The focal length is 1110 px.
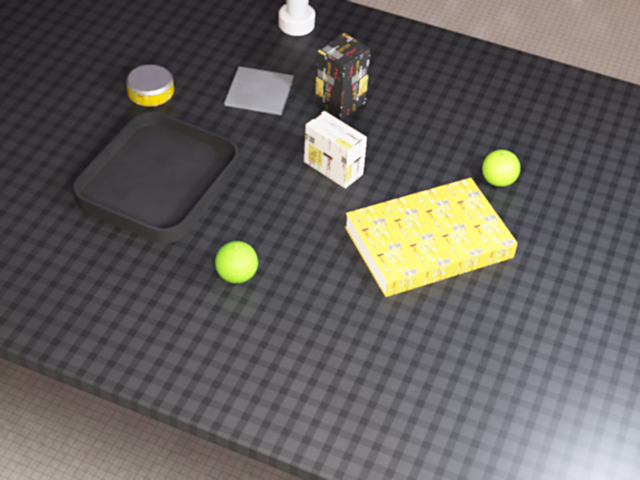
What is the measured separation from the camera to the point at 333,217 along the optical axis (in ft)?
6.185

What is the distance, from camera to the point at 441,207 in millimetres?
1864

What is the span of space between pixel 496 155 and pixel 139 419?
119.0cm

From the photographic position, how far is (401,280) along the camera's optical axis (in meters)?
1.760

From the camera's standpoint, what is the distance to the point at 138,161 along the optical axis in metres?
1.951

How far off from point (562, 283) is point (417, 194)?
28.3 centimetres

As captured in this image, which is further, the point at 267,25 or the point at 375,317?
the point at 267,25

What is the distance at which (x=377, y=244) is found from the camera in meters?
1.803

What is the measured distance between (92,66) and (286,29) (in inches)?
15.21

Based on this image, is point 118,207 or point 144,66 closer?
point 118,207

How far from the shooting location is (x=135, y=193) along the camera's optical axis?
1899 millimetres

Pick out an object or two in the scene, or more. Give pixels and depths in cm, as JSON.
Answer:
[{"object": "book", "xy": [429, 236], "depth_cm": 181.9}, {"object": "box", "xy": [334, 149], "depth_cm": 189.0}]

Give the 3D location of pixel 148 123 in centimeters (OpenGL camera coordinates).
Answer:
(-31.0, 21.1, -200.9)

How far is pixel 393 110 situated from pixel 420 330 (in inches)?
20.19

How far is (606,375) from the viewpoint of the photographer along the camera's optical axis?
1691mm

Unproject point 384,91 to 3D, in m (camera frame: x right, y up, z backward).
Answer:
(0.122, 0.282, -2.108)

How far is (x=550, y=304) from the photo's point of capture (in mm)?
1779

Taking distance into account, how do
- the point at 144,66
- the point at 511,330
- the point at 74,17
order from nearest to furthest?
the point at 511,330, the point at 144,66, the point at 74,17
